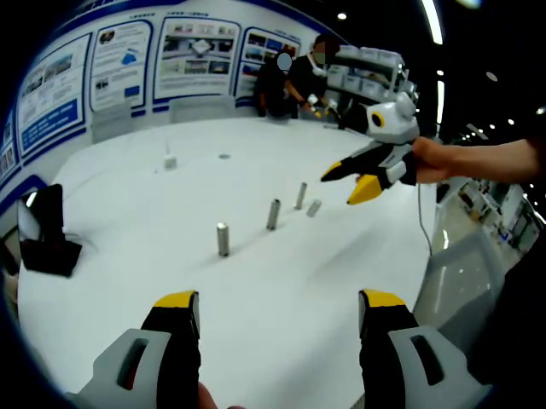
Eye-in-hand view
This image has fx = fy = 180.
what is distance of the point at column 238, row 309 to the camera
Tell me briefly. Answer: Somewhere near 0.190 metres.
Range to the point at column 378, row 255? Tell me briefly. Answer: Looks like 0.298 metres.
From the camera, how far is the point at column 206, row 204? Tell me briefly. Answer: It's about 0.331 metres away.
